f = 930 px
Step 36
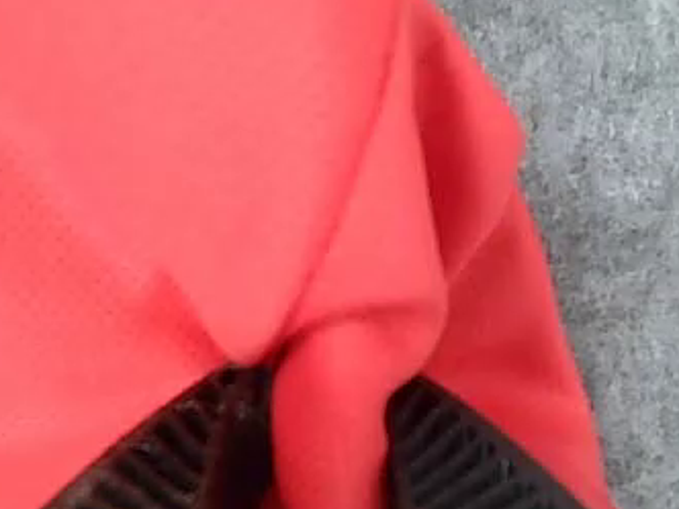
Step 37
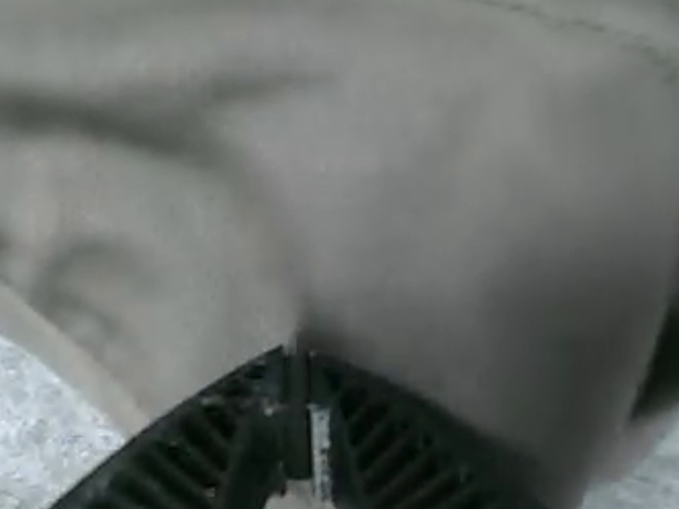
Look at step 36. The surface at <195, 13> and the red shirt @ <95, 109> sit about 20mm from each other.
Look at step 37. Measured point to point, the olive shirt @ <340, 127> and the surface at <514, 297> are 40mm apart.
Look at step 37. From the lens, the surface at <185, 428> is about 114mm away.
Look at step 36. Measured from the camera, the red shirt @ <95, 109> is 130mm away.
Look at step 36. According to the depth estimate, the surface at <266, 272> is 124mm from the camera.
